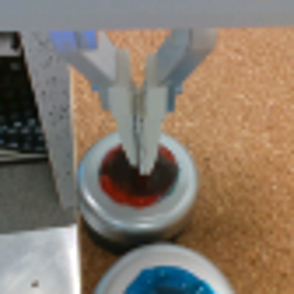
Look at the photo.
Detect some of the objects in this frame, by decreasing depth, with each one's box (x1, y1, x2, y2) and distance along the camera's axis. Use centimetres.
- black keyboard: [0, 56, 46, 154]; 180.0 cm
- gray speckled panel: [21, 32, 77, 206]; 110.9 cm
- silver metal plate: [0, 224, 80, 294]; 63.9 cm
- silver blue container: [94, 245, 234, 294]; 16.1 cm

